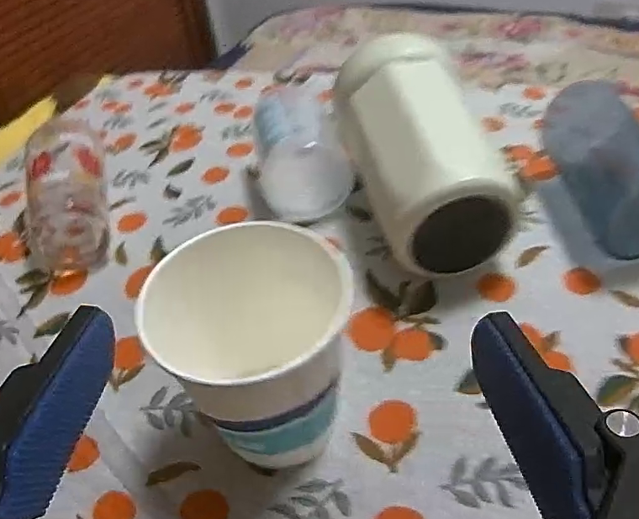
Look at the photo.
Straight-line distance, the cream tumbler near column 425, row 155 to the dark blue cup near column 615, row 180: 4.1 in.
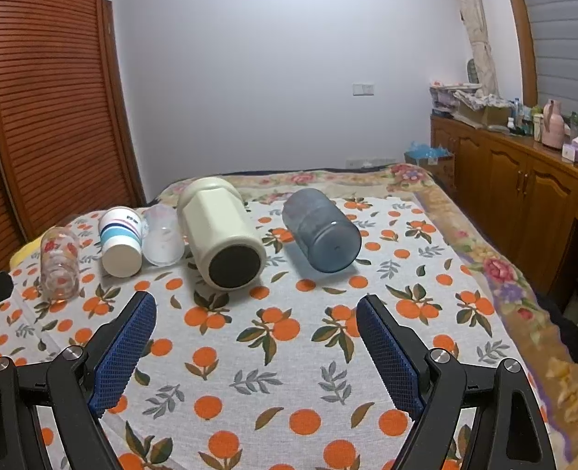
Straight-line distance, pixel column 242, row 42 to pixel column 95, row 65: 47.1 in.
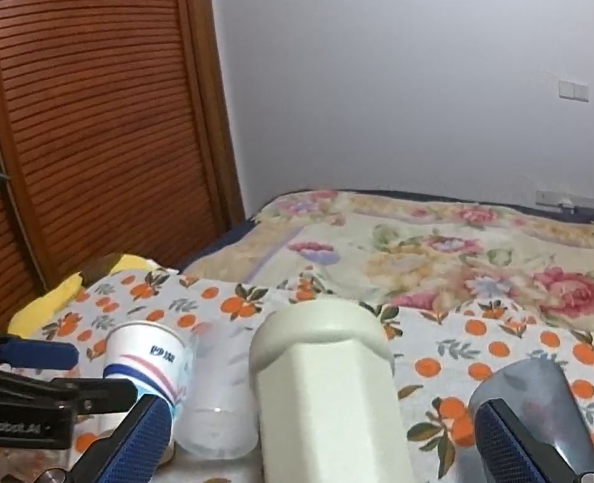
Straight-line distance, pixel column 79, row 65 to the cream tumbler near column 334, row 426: 38.6 in.
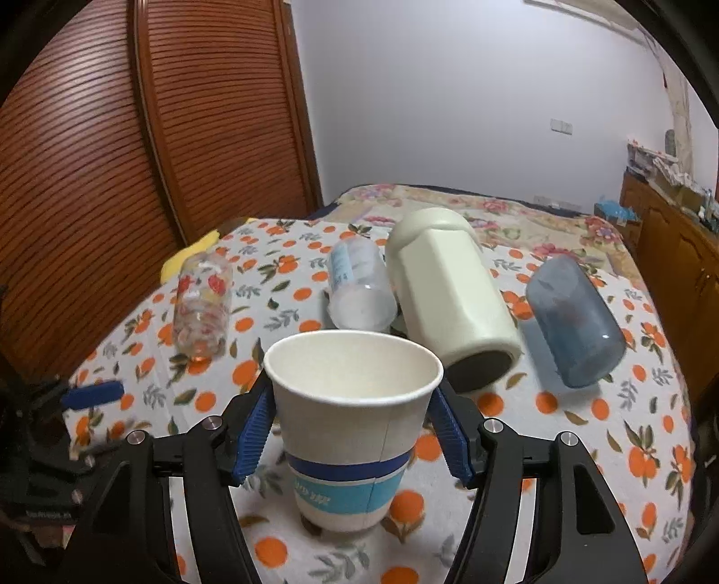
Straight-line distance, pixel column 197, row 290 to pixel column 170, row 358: 3.2 in.
